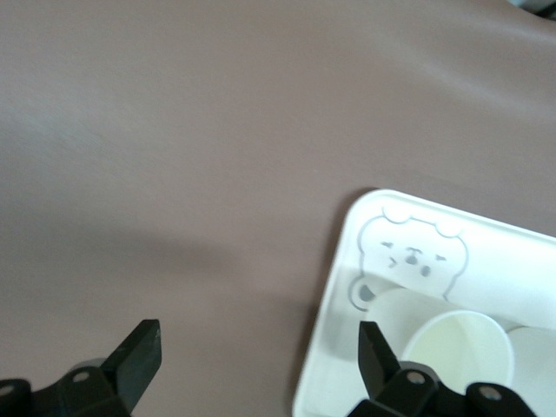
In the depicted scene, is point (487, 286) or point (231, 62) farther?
point (487, 286)

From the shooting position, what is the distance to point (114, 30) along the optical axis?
0.25 metres

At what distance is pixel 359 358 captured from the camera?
0.488 ft

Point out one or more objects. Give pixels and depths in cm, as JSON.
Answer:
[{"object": "tray", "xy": [334, 347], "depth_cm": 28.1}]

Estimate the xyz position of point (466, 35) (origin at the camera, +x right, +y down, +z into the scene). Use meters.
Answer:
(0.157, -0.150, 0.282)

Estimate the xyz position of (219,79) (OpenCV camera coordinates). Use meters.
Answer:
(-0.047, -0.102, 0.259)

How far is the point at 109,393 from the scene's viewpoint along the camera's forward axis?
94 millimetres

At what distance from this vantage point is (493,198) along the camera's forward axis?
0.967 ft

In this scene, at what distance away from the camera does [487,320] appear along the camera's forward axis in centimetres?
23.1

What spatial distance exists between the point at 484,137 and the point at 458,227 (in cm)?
8.1

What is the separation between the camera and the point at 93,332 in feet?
0.85

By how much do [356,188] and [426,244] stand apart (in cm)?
7.9

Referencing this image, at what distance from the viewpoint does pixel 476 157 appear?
0.952 feet

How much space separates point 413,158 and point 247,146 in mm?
139

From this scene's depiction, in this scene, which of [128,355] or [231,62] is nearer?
[128,355]

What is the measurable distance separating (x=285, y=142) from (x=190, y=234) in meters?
0.10

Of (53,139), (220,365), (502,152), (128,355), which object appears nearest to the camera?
(128,355)

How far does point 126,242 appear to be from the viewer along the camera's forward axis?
258mm
